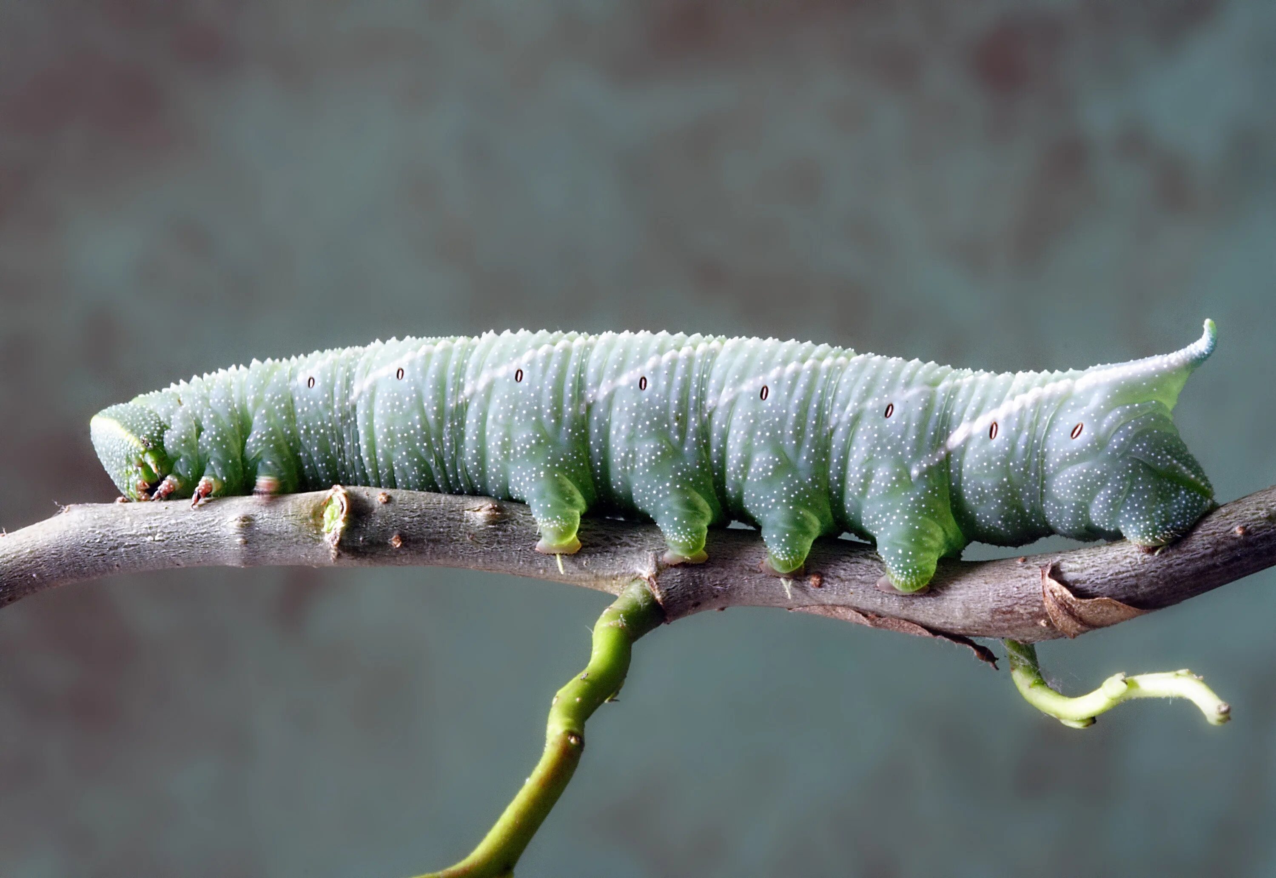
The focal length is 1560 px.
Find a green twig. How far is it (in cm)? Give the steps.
Position in the image: (1108, 692)
Edges: (1011, 676), (1225, 702)
Span in pixels = √((1225 - 1011)² + (702 - 676)²) = 216 px
True span ≈ 1.4 cm
Distance from the camera = focal length × true span / span in pixels = 1560 × 1.4 / 216 = 10.1 cm
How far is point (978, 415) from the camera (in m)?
0.108
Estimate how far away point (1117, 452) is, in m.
0.104
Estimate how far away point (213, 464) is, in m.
0.117
